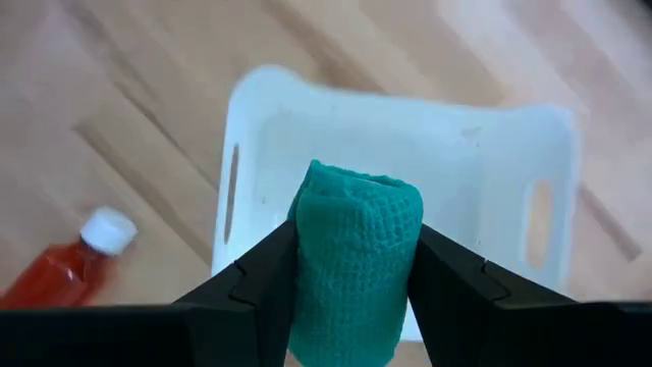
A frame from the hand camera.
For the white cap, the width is 2.8 cm.
